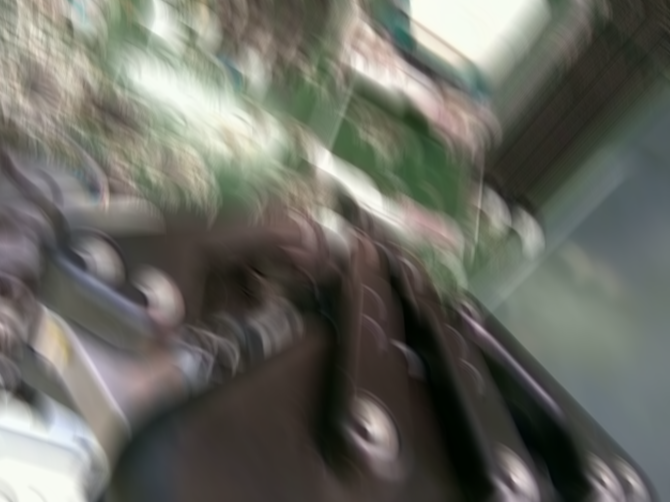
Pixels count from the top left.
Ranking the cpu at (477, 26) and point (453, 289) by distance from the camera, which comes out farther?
point (453, 289)
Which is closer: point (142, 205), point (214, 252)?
point (214, 252)
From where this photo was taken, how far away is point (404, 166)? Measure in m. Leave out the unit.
0.191
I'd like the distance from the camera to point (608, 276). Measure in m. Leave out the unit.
0.164
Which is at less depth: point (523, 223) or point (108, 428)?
point (108, 428)
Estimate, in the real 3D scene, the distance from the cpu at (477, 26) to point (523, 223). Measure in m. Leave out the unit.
0.086
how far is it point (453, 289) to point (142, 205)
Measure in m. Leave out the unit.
0.161
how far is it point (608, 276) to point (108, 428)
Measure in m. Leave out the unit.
0.173
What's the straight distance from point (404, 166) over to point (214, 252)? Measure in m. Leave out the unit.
0.122
